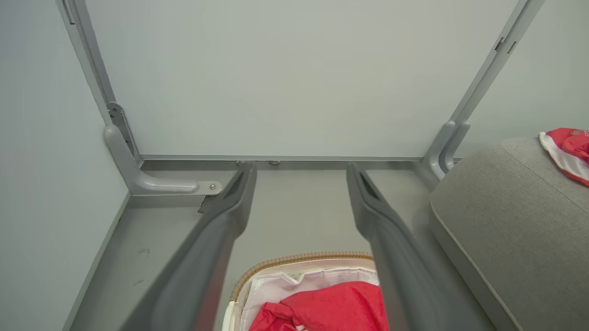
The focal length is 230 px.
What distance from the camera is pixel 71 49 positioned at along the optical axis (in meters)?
0.326

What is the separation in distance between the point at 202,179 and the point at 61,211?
1.247 feet

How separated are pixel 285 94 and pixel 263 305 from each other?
463 mm

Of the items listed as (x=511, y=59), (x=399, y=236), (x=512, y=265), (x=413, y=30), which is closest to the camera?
(x=399, y=236)

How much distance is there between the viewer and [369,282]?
414mm

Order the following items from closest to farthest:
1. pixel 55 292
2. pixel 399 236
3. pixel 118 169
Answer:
pixel 399 236
pixel 55 292
pixel 118 169

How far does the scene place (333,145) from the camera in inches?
28.15

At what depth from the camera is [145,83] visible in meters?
0.499

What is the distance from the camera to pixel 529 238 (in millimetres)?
368

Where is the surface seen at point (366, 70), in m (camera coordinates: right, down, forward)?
(0.182, -0.224, 0.571)

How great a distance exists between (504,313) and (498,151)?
319mm

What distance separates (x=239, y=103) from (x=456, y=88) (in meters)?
0.629

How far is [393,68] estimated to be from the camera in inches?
22.86

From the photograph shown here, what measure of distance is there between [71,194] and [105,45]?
305 millimetres

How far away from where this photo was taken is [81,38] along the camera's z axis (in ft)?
1.326

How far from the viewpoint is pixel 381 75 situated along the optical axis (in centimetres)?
58.8

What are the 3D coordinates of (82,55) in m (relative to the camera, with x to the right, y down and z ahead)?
(-0.354, -0.169, 0.350)

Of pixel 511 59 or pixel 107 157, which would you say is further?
pixel 511 59

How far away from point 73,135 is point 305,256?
0.431m

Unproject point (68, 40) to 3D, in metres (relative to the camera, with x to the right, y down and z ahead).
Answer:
(-0.348, -0.179, 0.318)

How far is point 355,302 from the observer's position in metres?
0.359

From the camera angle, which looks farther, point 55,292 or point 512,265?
point 512,265
